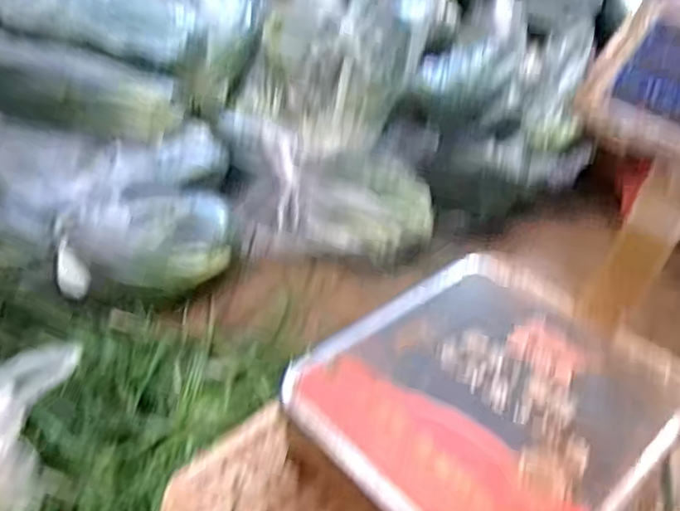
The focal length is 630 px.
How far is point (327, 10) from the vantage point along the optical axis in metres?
1.23

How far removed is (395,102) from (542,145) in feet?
1.07

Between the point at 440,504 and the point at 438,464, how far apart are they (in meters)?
0.04

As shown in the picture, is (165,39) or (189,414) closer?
(189,414)

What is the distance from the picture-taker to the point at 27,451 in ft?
2.31

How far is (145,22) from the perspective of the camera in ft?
3.72

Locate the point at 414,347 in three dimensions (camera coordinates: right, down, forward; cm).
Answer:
(7.8, 9.7, 65.5)

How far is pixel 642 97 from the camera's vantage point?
629 millimetres

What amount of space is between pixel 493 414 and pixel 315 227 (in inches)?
23.93

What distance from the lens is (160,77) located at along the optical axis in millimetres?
1114

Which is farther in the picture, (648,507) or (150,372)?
(150,372)

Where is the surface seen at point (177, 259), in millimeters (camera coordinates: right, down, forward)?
(-261, 6, 1008)

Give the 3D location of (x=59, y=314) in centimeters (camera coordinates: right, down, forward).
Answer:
(-41.7, 8.8, 92.9)

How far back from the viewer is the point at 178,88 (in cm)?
113.7

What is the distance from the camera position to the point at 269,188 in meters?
1.15

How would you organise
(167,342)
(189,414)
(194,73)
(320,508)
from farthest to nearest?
1. (194,73)
2. (167,342)
3. (189,414)
4. (320,508)

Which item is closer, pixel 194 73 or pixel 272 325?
pixel 272 325

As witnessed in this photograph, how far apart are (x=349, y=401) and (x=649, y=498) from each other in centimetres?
33.1

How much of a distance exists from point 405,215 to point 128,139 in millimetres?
493

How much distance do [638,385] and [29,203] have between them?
33.65 inches

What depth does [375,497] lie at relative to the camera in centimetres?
52.6

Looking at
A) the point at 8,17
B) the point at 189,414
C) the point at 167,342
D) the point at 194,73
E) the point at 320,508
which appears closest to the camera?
the point at 320,508

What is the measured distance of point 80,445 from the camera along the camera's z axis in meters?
0.75
